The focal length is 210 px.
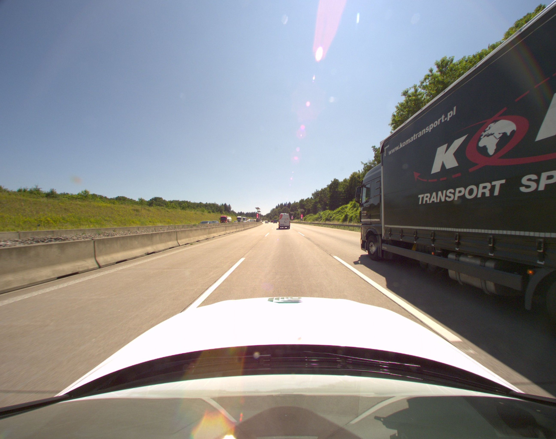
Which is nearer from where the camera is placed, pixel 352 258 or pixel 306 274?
pixel 306 274

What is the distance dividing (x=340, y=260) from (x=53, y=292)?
784 centimetres

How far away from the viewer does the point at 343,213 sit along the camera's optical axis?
47.8 meters

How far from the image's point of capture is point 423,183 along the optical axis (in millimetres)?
4739

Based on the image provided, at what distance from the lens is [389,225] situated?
6416 millimetres

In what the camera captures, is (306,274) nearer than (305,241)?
Yes

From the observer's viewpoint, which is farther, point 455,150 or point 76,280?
point 76,280

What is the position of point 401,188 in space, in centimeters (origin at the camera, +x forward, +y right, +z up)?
(566, 325, 79)

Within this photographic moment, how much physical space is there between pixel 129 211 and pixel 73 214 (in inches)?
600

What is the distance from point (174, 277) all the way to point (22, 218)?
113 feet

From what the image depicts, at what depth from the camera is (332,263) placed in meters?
7.17

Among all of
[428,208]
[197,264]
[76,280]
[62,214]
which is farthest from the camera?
[62,214]

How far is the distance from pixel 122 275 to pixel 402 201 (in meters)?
8.26

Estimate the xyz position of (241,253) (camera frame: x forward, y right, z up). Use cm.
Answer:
(987, -193, -165)

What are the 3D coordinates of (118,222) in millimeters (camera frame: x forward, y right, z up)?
(38964, -30563, -795)

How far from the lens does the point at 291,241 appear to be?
15140mm

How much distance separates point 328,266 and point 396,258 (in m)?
1.99

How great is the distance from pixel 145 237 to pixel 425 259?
11166 mm

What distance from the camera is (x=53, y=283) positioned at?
5.50 metres

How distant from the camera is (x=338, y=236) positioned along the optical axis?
1862cm

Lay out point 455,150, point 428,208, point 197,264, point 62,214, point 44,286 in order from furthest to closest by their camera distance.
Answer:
point 62,214, point 197,264, point 44,286, point 428,208, point 455,150

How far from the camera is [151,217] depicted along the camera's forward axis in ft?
174

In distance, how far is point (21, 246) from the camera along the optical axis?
578 centimetres
